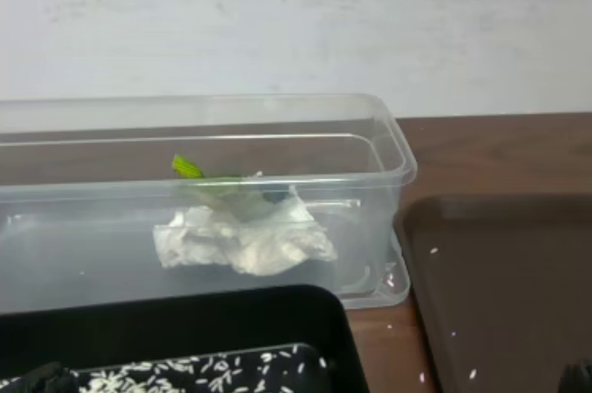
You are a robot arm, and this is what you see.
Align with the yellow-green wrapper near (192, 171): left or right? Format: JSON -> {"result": "left"}
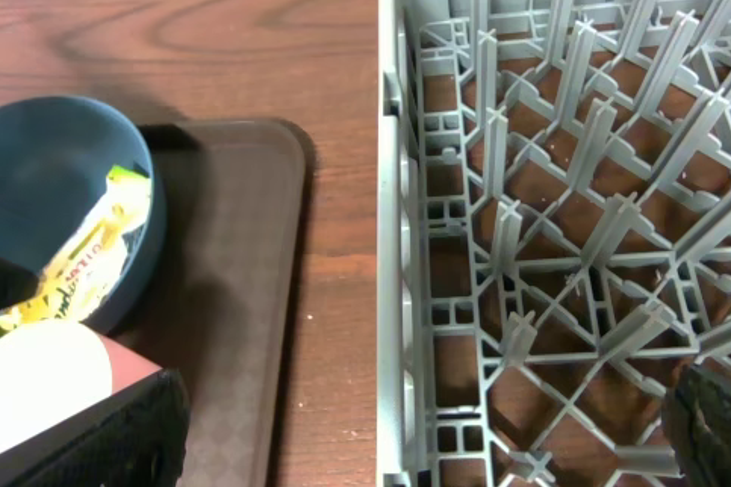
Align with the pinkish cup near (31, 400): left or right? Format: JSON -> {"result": "left"}
